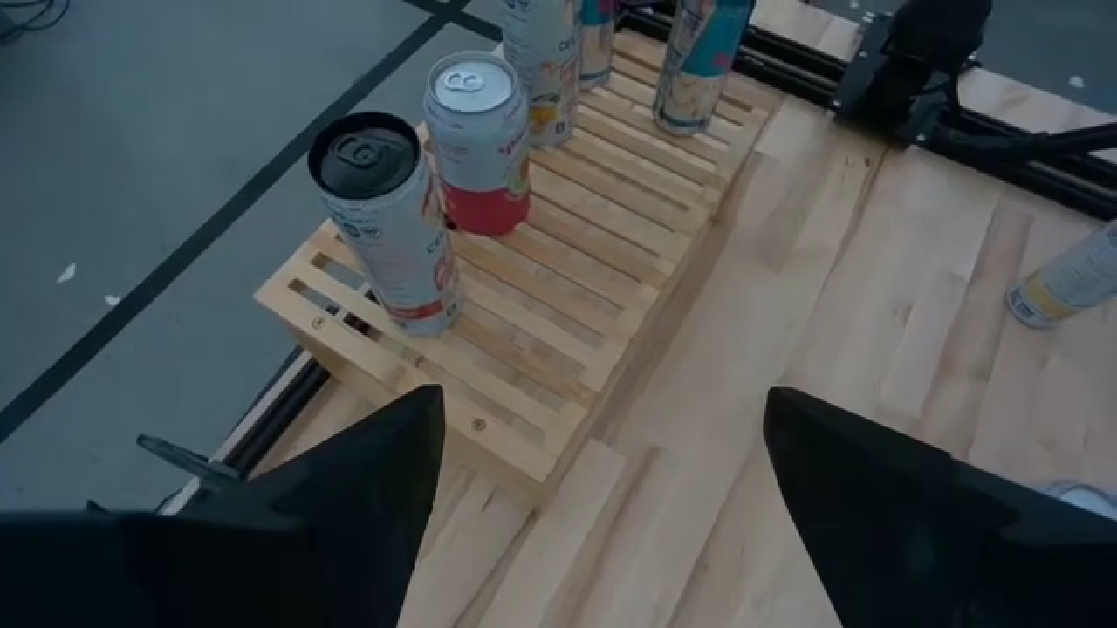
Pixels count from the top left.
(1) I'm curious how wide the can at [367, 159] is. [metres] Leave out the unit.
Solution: 0.051
